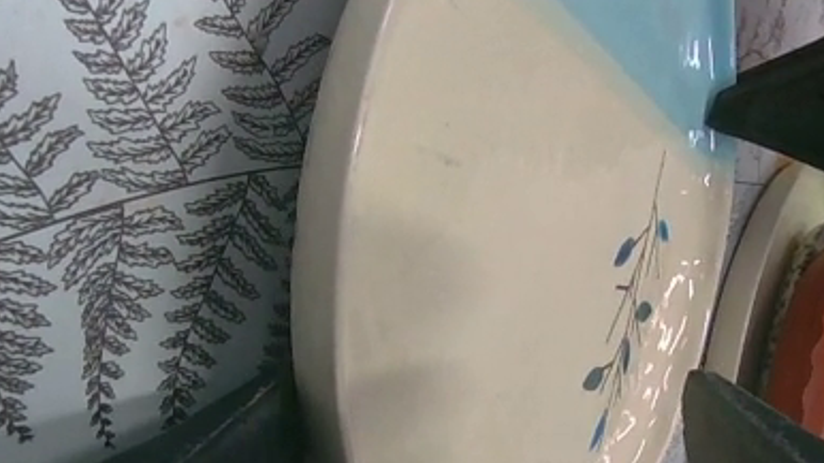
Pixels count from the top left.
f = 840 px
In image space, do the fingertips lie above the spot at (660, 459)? Yes.
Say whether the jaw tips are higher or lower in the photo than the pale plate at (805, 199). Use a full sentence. The jaw tips are lower in the photo.
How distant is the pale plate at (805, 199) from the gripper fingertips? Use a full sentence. The straight-line distance between the gripper tips and the pale plate at (805, 199) is 0.309m.
